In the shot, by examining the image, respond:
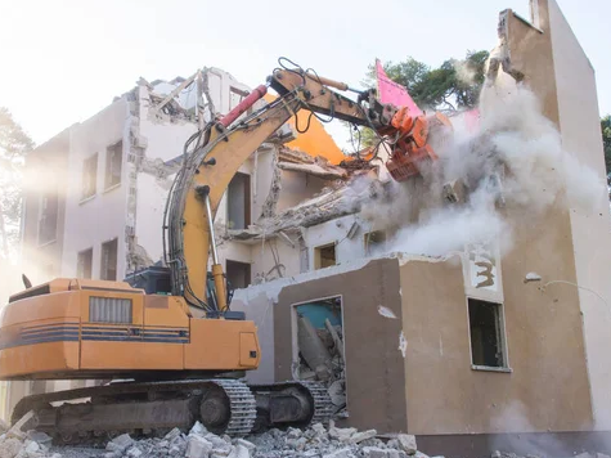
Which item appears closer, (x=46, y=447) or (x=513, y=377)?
(x=46, y=447)

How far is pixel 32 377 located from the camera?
10014 millimetres

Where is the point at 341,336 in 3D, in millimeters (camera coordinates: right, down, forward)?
(633, 1883, 13288)

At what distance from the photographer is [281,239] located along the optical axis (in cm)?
1935

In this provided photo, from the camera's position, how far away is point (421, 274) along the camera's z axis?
11741 mm

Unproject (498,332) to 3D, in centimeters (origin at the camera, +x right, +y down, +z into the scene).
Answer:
(338, 181, 1321)

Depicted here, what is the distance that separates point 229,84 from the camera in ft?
72.5

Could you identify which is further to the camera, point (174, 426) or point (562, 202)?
point (562, 202)

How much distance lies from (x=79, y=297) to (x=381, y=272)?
15.0 feet

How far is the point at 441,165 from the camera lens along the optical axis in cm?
1474

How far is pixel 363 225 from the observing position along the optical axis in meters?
16.9

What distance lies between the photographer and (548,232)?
559 inches

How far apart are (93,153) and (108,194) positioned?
174 centimetres

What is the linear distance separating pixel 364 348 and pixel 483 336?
3874 millimetres

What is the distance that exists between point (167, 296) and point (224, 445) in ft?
7.26

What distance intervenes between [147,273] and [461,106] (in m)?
18.3

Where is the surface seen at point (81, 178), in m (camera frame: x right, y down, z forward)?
(-6.16, -1.40, 21.10)

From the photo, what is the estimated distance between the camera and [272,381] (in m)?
13.3

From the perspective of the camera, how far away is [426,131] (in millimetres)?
14200

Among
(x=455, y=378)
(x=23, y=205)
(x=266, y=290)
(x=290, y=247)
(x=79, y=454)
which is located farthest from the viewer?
(x=23, y=205)

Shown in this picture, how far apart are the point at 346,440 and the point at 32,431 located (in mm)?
4597

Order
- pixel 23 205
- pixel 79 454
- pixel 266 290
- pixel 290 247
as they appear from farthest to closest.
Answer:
1. pixel 23 205
2. pixel 290 247
3. pixel 266 290
4. pixel 79 454

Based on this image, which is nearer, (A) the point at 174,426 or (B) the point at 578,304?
(A) the point at 174,426
